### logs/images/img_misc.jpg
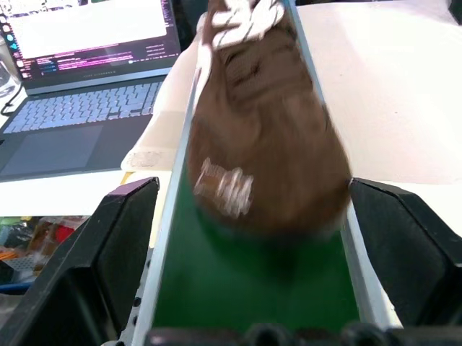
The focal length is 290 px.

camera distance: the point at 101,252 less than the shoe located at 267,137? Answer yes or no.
Yes.
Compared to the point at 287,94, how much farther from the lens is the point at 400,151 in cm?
9.9 centimetres.
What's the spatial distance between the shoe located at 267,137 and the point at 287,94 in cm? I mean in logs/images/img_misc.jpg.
2.5 centimetres.
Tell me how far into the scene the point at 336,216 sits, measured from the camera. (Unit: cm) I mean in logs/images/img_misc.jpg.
10.5 centimetres.
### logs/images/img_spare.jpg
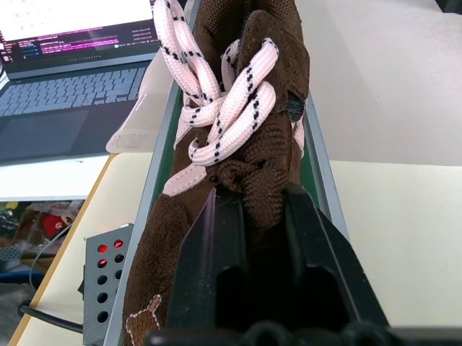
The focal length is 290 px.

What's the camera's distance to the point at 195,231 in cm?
6.7 centimetres.
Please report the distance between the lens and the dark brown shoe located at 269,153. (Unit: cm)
7.6 centimetres.
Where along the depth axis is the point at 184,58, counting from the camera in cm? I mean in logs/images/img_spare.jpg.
8.9 centimetres.
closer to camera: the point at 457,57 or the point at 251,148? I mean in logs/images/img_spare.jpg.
The point at 251,148.
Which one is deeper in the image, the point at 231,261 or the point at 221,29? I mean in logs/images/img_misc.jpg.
The point at 221,29.
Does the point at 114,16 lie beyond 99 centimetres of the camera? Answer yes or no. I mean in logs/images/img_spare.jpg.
No.
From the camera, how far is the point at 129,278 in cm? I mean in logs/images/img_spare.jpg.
9.5 centimetres.
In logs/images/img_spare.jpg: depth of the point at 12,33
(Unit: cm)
45.0 centimetres.
